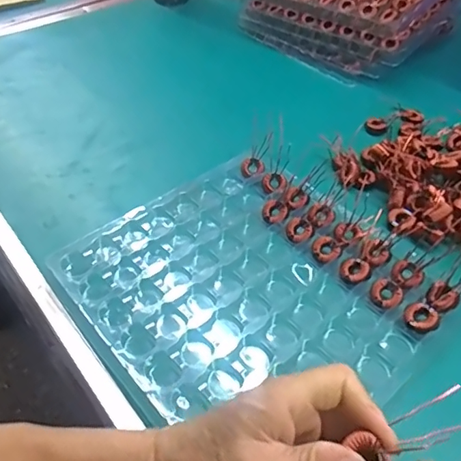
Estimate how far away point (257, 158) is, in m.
0.57
